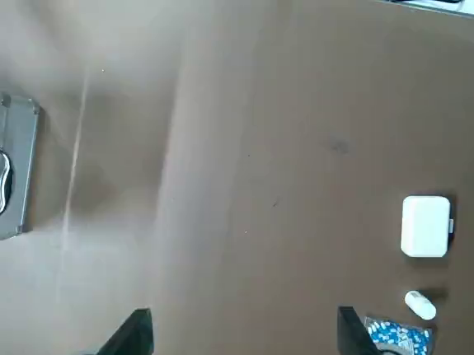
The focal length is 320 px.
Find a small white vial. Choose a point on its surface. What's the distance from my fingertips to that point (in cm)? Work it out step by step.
Where the fingertips would meet: at (247, 310), depth ~ 15.6 cm
Small white vial: at (420, 305), depth ~ 56.0 cm
Forward = object depth - fingertip depth = 56.0 - 15.6 = 40.4 cm
Right of the fingertips ~ 28.2 cm
Down from the fingertips ~ 13.3 cm
Total distance = sqrt(forward**2 + right**2 + down**2) = sqrt(40.4**2 + 28.2**2 + 13.3**2) = 51.0 cm
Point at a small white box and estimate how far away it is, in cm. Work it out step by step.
Position in the image: (427, 226)
Opposite edges: (428, 194), (428, 258)
Apparent span = 258 - 194 = 64 px
True span ~ 11.2 cm
Distance = focal length * true span / apparent span = 320 * 11.2 / 64 = 56.0 cm
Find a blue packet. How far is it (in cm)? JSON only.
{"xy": [399, 339], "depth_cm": 60.1}
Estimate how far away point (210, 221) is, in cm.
58.9
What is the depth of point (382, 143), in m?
0.57
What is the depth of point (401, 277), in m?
0.60
